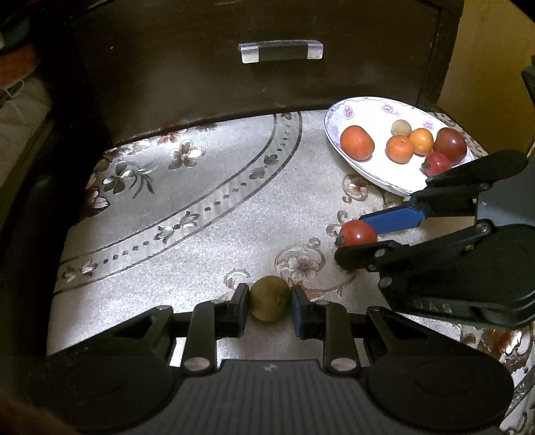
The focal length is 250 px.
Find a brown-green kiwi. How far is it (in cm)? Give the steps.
Location: (269, 298)
Edges: (270, 275), (270, 323)
Apparent size = 323 - 275 = 48 px
Actual size ≈ 2.8 cm
Distance = focal length × actual size / apparent size = 250 × 2.8 / 48 = 14.6 cm
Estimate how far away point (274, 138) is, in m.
0.266
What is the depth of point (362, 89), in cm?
27.7
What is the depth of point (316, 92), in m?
0.274
